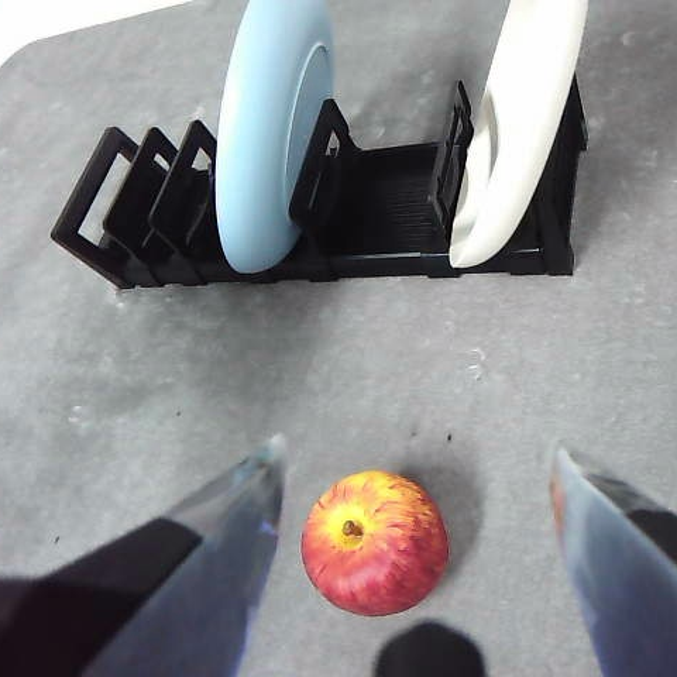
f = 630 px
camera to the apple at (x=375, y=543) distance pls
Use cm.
about 31cm
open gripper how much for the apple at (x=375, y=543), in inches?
about 3in
